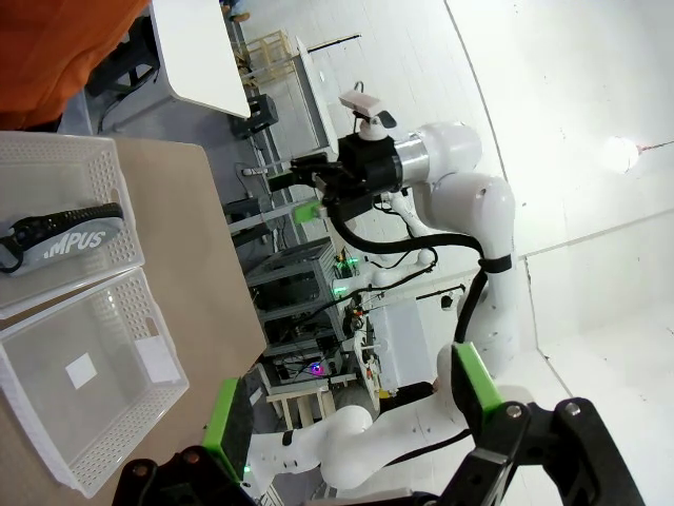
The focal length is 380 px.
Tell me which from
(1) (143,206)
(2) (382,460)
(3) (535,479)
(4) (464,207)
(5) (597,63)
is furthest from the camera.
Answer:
(5) (597,63)

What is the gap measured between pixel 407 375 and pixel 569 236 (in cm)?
289.4

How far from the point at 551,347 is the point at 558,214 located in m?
1.724

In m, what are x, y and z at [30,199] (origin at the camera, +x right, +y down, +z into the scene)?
(-0.433, -0.083, 0.410)

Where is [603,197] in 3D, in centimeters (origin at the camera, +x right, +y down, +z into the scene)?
(321.0, -73.7, 377.5)

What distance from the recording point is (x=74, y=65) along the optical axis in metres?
0.384

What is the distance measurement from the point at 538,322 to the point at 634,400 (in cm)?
168.3

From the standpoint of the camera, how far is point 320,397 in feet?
8.874

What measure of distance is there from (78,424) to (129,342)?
0.584ft

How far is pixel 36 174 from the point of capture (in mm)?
426

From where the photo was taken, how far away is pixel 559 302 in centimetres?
418.7

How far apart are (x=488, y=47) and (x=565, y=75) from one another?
0.983 meters

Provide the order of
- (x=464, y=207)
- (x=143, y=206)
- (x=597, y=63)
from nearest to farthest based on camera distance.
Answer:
(x=464, y=207), (x=143, y=206), (x=597, y=63)

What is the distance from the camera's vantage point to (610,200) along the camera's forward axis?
12.333 feet

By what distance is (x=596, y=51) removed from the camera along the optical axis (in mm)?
3352

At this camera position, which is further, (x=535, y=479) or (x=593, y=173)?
(x=593, y=173)

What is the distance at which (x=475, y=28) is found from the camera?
365.6cm

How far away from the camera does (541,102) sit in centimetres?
370.8

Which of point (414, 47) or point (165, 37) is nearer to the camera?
point (165, 37)

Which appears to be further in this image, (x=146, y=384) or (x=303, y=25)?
(x=303, y=25)

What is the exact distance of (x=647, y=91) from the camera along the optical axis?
327.2 cm

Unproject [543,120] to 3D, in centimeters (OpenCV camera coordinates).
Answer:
(237.9, -158.9, 375.5)

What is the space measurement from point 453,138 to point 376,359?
2295mm
